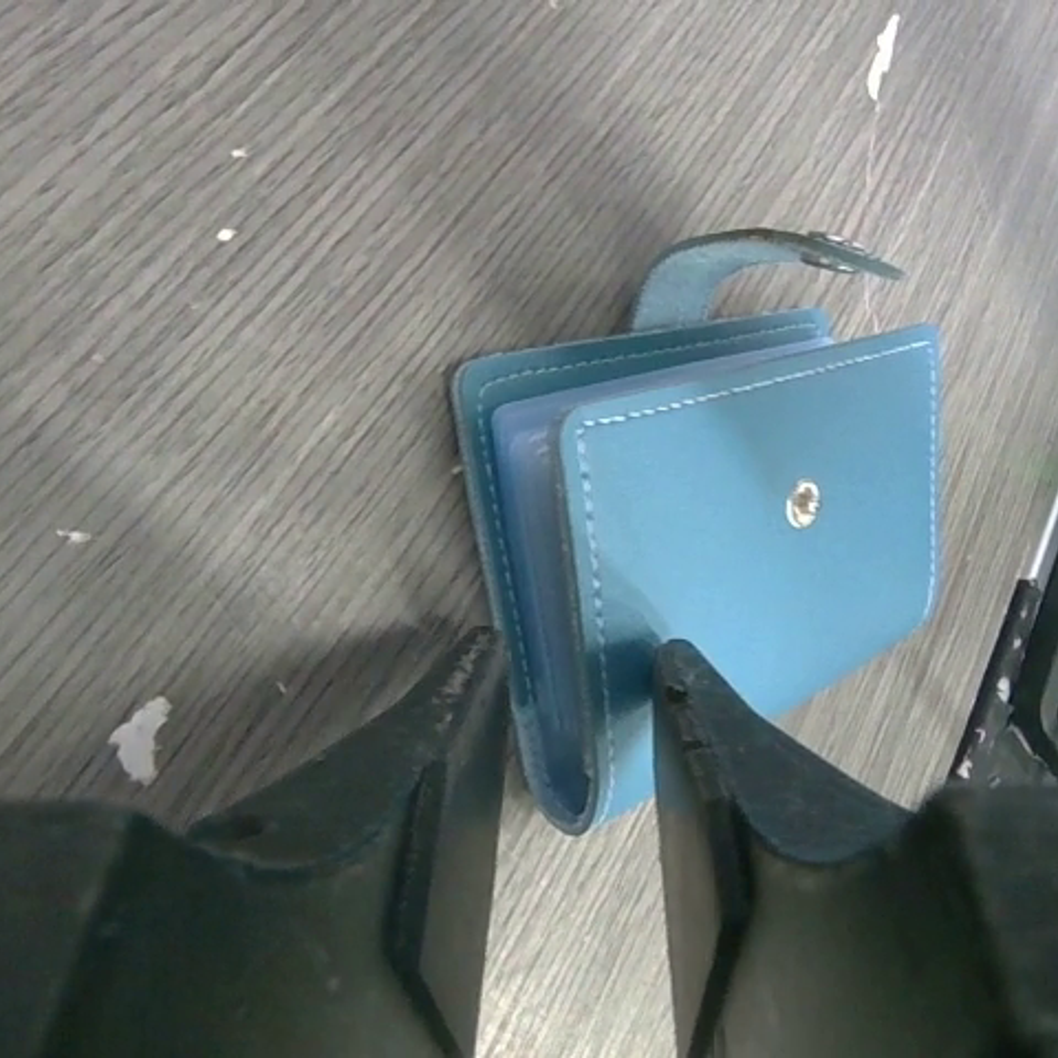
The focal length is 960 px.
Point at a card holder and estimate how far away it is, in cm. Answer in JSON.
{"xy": [697, 452], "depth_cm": 15.3}
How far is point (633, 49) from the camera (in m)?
0.181
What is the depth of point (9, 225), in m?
0.111
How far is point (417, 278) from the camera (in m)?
0.149
